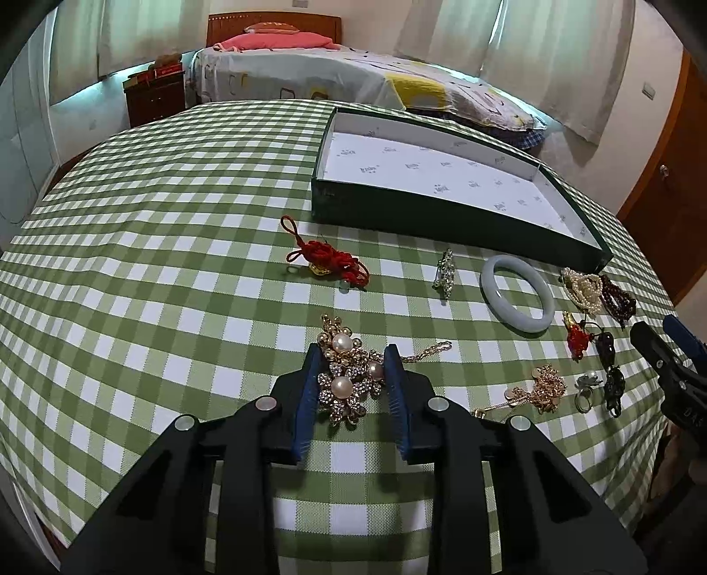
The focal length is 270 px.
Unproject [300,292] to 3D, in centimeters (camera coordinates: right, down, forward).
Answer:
(-3.0, 0.4, 15.3)

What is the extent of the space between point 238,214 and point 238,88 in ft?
3.99

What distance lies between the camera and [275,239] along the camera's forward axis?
0.18 m

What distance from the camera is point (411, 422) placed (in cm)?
6.9

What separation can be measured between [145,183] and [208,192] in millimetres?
92

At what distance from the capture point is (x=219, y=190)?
20.5cm

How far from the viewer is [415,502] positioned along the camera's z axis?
89mm

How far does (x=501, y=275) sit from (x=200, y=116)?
1.601 feet

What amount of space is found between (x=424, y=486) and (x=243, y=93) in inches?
53.23

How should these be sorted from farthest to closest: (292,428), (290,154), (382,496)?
(290,154), (382,496), (292,428)

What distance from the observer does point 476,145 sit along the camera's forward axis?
1.065 feet

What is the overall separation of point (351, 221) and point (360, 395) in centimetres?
12.3

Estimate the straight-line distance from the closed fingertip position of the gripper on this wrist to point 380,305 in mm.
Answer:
37

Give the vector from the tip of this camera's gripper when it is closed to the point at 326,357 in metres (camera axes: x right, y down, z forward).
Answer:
(-0.012, -0.003, -0.015)

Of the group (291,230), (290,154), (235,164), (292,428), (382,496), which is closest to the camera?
(292,428)

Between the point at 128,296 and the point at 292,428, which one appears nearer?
the point at 292,428

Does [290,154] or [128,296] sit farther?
[290,154]

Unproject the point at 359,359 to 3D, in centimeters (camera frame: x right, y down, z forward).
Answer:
(0.2, 3.3, 11.8)

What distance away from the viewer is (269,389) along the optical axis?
4.53 inches

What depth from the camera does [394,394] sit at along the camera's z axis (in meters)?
0.09

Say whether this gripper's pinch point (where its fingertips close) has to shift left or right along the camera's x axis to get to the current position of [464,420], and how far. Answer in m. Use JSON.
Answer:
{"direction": "right", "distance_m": 0.031}

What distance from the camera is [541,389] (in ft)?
0.42

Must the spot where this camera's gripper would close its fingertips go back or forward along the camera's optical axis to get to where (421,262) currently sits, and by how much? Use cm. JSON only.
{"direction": "forward", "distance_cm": 5.3}

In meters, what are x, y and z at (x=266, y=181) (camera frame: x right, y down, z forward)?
(-0.078, -0.092, 0.221)

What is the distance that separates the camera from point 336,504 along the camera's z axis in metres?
0.09
